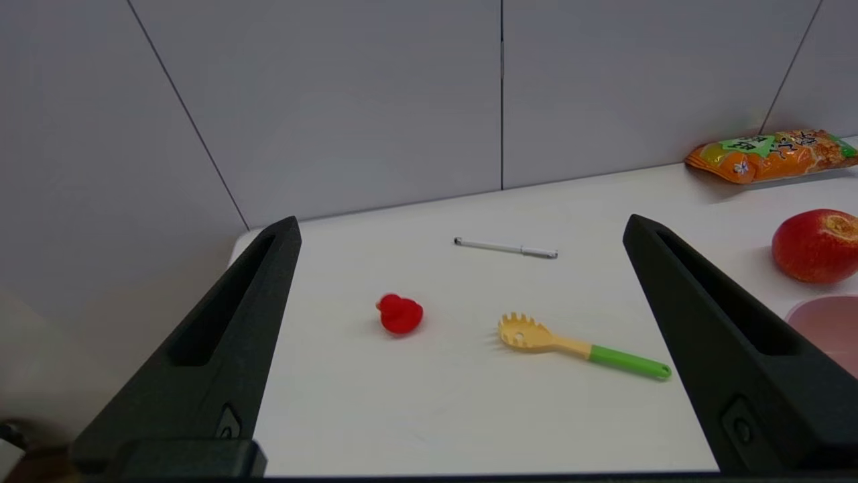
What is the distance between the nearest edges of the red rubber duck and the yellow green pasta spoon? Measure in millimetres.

88 millimetres

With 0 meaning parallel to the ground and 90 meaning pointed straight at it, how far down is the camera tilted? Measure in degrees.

42 deg

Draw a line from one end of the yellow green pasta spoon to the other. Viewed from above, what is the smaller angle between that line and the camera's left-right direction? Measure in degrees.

29 deg

